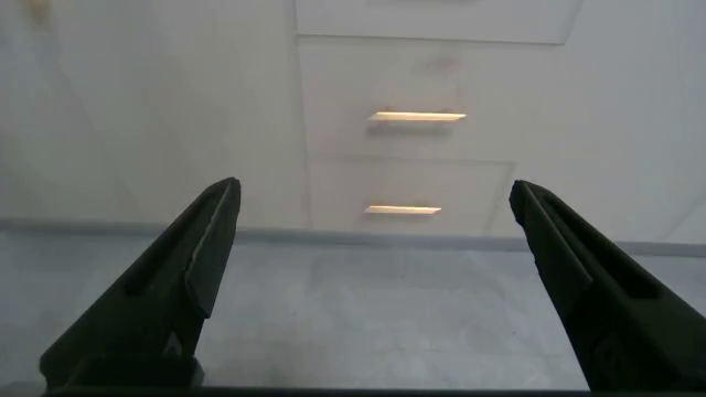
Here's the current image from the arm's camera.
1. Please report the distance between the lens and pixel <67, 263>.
Estimated at 88.3 cm.
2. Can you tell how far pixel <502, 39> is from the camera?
Its depth is about 52.9 cm.
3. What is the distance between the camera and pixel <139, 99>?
Looks like 60.1 cm.
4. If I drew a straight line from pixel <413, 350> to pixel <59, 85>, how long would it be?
About 79.0 cm.
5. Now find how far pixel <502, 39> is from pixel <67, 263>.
106.5 cm
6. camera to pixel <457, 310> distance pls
It's 78.6 cm away.
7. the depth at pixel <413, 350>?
About 72.3 cm from the camera.
